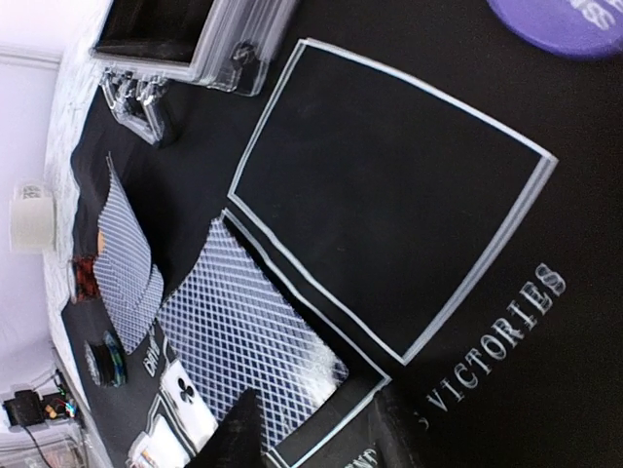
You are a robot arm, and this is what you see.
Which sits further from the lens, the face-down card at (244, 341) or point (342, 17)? The face-down card at (244, 341)
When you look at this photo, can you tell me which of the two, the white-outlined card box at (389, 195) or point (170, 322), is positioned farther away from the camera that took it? Point (170, 322)
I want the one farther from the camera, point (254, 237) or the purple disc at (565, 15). Point (254, 237)
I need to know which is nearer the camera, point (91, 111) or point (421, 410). Point (421, 410)
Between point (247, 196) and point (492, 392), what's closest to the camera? Point (492, 392)
